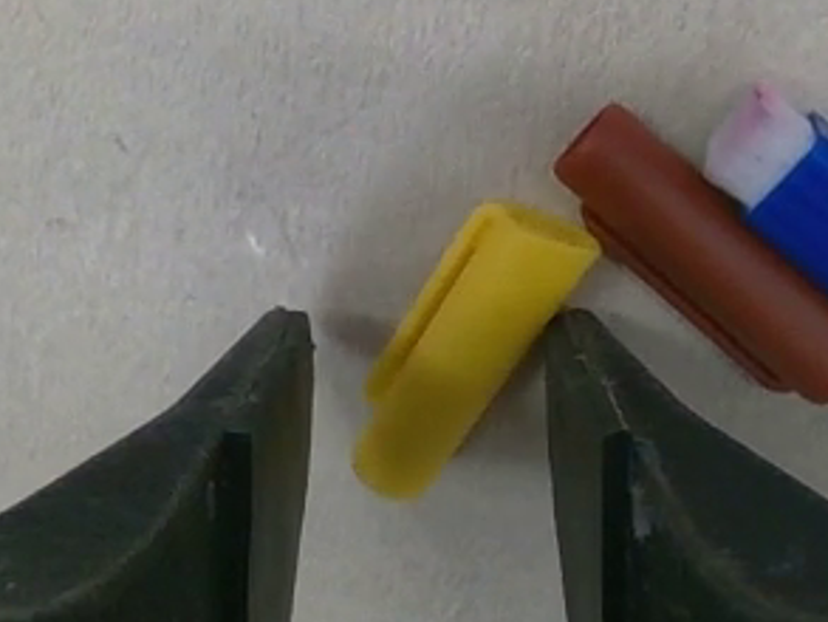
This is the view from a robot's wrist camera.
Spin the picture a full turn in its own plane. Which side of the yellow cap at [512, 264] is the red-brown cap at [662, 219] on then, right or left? right
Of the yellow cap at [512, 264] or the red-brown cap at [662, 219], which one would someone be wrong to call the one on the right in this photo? the yellow cap
